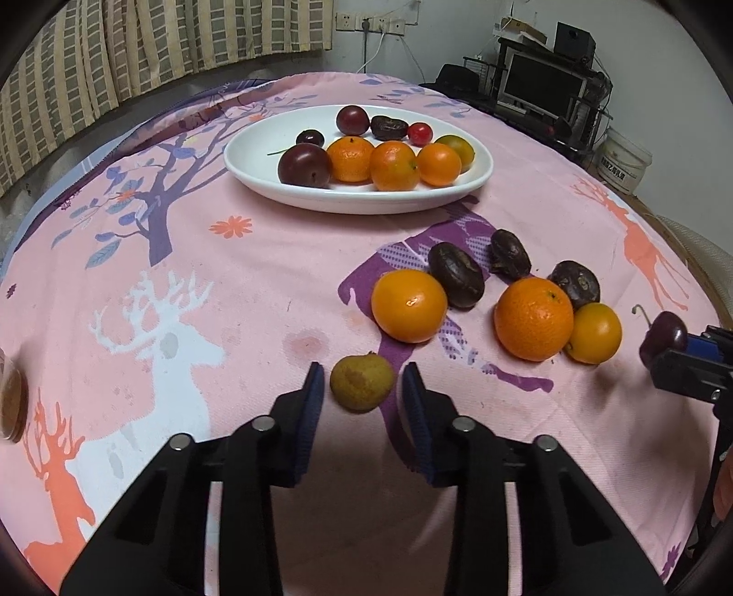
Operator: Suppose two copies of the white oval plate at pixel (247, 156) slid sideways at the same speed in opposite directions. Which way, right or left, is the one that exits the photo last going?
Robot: Right.
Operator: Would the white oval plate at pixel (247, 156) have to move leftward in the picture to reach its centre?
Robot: No.
